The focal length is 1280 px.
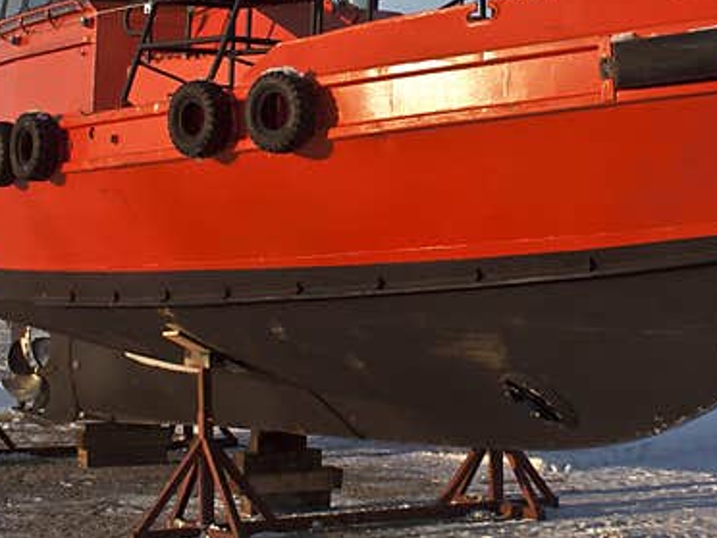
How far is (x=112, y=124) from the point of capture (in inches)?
289

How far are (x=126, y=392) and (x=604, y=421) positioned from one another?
4.30 metres

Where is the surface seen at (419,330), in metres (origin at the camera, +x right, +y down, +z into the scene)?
(0.30, 0.30, 6.36)

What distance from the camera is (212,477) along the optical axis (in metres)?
8.24

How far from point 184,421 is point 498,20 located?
443cm

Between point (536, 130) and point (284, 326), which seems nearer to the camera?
point (536, 130)

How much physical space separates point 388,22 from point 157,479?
5.57m

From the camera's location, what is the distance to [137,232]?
24.1 feet

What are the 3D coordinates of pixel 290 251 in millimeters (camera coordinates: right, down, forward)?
(-345, -90, 6486)

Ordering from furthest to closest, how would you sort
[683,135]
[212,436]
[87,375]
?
1. [87,375]
2. [212,436]
3. [683,135]

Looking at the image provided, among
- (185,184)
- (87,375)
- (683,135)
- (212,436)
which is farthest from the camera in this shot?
(87,375)

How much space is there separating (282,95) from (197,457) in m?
2.88

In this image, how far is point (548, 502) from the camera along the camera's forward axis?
9033 mm

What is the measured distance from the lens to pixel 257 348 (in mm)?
7283

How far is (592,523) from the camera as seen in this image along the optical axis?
340 inches

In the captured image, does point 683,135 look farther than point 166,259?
No

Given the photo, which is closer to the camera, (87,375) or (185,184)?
(185,184)

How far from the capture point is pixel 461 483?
889cm

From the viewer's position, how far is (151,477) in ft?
34.6

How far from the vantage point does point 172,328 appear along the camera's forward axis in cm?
764

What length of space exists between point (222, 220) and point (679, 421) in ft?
8.22

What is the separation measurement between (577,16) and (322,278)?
1.84 metres

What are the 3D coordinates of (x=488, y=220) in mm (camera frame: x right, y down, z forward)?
(584, -218, 5773)
